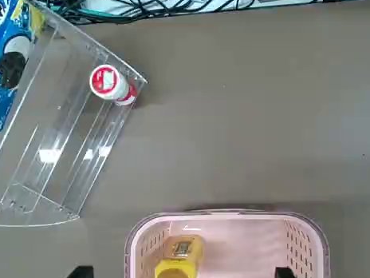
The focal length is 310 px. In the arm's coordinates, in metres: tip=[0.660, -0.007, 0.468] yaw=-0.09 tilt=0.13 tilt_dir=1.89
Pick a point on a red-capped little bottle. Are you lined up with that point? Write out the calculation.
Red-capped little bottle: at (109, 84)
Where the gripper would land: (214, 194)
Gap right in the picture ≈ -0.167 m
Gap up in the picture ≈ 0.190 m
Picture right, in the arm's axes = (cos(yaw), sin(yaw)) = (cos(-0.09), sin(-0.09)) = (0.996, -0.090)
Picture up, in the arm's axes = (-sin(yaw), cos(yaw)) = (0.090, 0.996)
Move = gap right × picture right + gap up × picture up = -0.167 × (0.996, -0.090) + 0.190 × (0.090, 0.996) = (-0.149, 0.204) m
Target = tip + move = (0.660, -0.007) + (-0.149, 0.204) = (0.511, 0.197) m
Distance to move = √((-0.149)² + 0.204²) = 0.253 m
Lined up (within 0.02 m)? 0.253 ≥ 0.02, so no
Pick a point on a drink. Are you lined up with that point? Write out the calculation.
Drink: at (175, 267)
Where the gripper would land: (214, 194)
Gap right in the picture ≈ -0.050 m
Gap up in the picture ≈ -0.093 m
Picture right, in the arm's axes = (cos(yaw), sin(yaw)) = (cos(-0.09), sin(-0.09)) = (0.996, -0.090)
Picture up, in the arm's axes = (-sin(yaw), cos(yaw)) = (0.090, 0.996)
Move = gap right × picture right + gap up × picture up = -0.050 × (0.996, -0.090) + (-0.093) × (0.090, 0.996) = (-0.058, -0.088) m
Target = tip + move = (0.660, -0.007) + (-0.058, -0.088) = (0.602, -0.095) m
Distance to move = √((-0.058)² + (-0.088)²) = 0.105 m
Lined up (within 0.02 m)? 0.105 ≥ 0.02, so no
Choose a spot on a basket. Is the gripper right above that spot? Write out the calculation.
Basket: at (313, 248)
Where the gripper would land: (214, 194)
Gap right in the picture ≈ 0.152 m
Gap up in the picture ≈ -0.067 m
Picture right, in the arm's axes = (cos(yaw), sin(yaw)) = (cos(-0.09), sin(-0.09)) = (0.996, -0.090)
Picture up, in the arm's axes = (-sin(yaw), cos(yaw)) = (0.090, 0.996)
Move = gap right × picture right + gap up × picture up = 0.152 × (0.996, -0.090) + (-0.067) × (0.090, 0.996) = (0.145, -0.080) m
Target = tip + move = (0.660, -0.007) + (0.145, -0.080) = (0.805, -0.087) m
Distance to move = √(0.145² + (-0.080)²) = 0.166 m
Lined up (within 0.02 m)? 0.166 ≥ 0.02, so no
